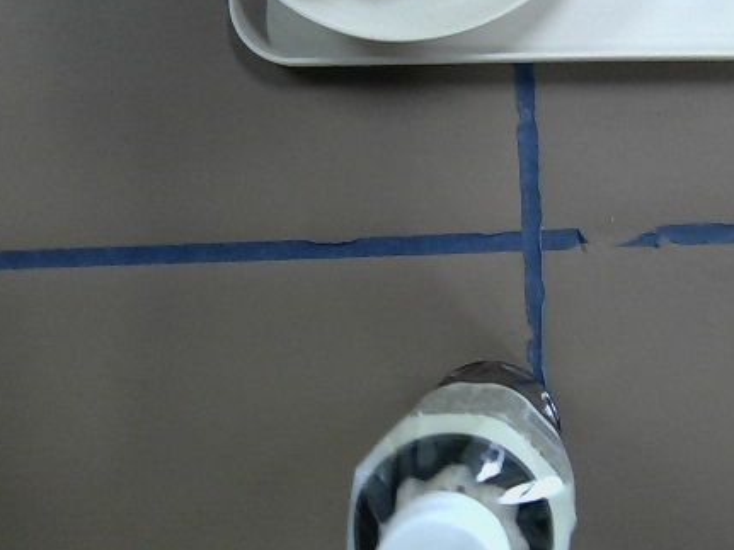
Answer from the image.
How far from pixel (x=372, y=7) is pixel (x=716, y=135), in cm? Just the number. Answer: 17.8
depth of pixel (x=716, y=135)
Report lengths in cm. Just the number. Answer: 36.0
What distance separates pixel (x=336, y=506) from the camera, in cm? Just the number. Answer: 39.1
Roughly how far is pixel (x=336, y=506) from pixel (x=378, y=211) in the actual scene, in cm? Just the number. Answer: 14.6
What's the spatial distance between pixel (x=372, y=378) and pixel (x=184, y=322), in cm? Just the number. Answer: 10.1
